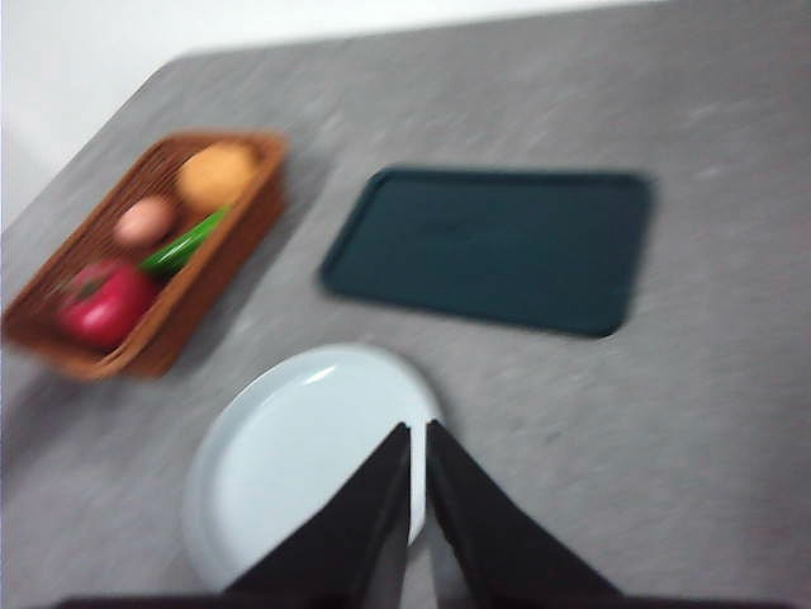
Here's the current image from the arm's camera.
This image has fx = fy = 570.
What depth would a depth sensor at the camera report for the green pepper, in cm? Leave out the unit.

55.3

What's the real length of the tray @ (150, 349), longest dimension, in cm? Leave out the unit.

28.4

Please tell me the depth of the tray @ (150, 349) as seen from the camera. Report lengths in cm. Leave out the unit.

48.0

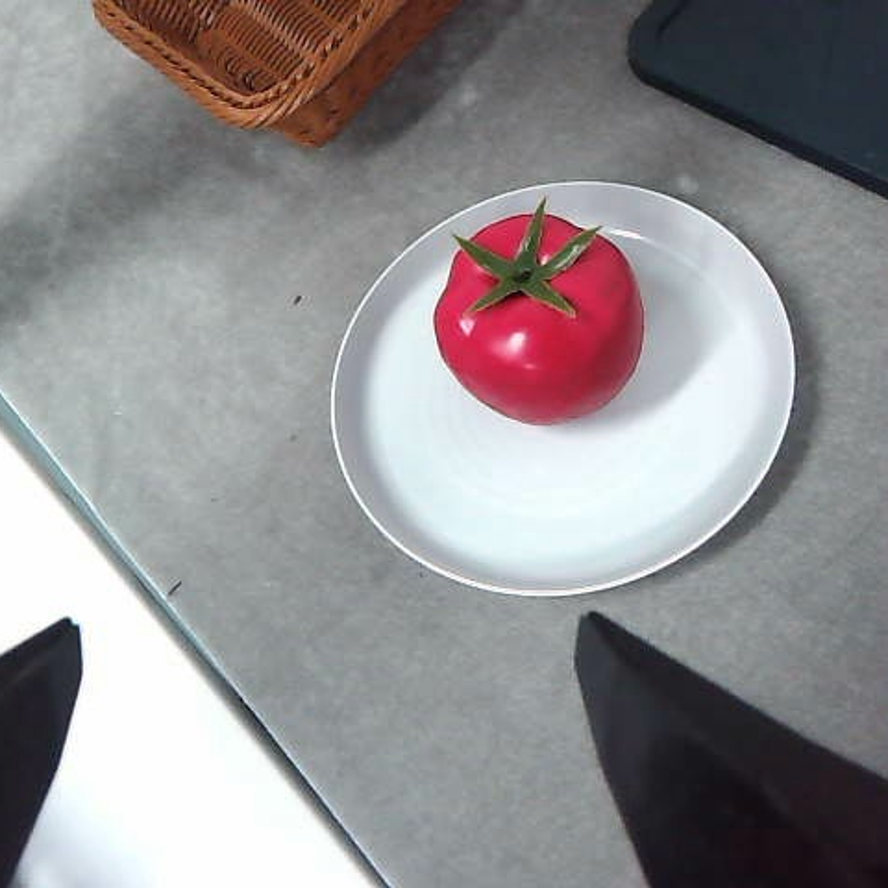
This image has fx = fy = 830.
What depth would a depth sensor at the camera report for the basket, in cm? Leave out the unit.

51.0

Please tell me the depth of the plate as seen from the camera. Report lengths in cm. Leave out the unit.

33.6

